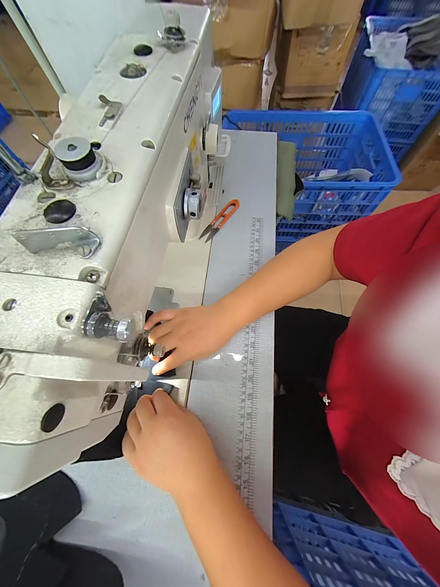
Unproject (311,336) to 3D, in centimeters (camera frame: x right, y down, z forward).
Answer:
(23.4, 10.9, 54.1)

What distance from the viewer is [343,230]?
29.8cm

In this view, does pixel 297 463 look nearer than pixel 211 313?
No

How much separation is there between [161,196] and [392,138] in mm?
1757

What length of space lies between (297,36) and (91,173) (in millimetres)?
1405

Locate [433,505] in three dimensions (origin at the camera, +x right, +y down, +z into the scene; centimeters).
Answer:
(17.3, 17.1, 17.1)

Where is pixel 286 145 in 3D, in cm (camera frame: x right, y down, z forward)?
(17.3, -38.4, 54.8)

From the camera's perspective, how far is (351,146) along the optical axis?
3.145 ft

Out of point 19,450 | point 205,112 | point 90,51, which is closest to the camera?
point 19,450

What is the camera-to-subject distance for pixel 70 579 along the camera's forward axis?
0.216 meters

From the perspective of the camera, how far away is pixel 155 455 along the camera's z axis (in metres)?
0.224

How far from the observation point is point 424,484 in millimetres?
179

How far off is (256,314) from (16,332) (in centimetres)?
26.7

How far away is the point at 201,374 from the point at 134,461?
127mm

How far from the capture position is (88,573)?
218mm

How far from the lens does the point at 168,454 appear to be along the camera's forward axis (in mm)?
221

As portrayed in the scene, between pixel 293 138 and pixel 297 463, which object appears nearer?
pixel 297 463

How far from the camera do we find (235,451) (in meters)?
0.285

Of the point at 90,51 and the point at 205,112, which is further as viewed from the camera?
the point at 90,51

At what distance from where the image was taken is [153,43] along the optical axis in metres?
0.247

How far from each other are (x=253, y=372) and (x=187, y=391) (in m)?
0.105

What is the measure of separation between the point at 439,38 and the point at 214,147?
6.455 ft

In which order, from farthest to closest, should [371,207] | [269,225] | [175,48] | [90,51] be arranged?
[90,51] > [371,207] > [269,225] > [175,48]
